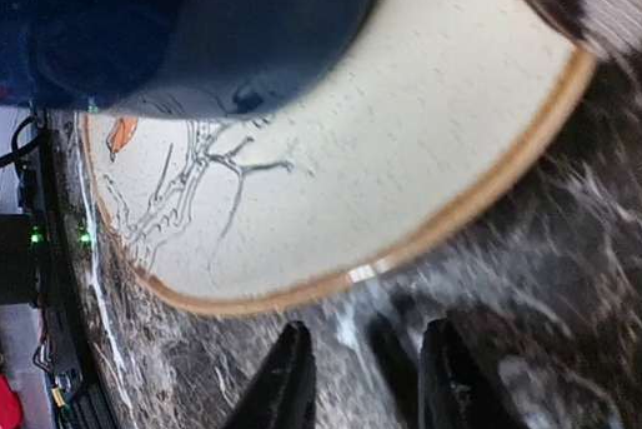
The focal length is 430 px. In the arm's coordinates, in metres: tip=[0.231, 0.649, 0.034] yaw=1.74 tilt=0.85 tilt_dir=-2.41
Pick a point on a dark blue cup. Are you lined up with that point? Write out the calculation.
Dark blue cup: at (134, 4)
Spot straight below the gripper: (410, 328)
Gap right in the picture ≈ -0.016 m
Gap up in the picture ≈ 0.056 m
Picture right, in the arm's axes = (cos(yaw), sin(yaw)) = (cos(1.74), sin(1.74)) = (-0.168, 0.986)
Picture up, in the arm's axes = (-sin(yaw), cos(yaw)) = (-0.986, -0.168)
Move = gap right * picture right + gap up * picture up = -0.016 * (-0.168, 0.986) + 0.056 * (-0.986, -0.168) = (-0.053, -0.025) m
New position = tip + move = (0.231, 0.649) + (-0.053, -0.025) = (0.178, 0.624) m
Distance to move = sqrt((-0.053)^2 + (-0.025)^2) = 0.059 m
Lined up (within 0.02 m)? 0.059 >= 0.02, so no
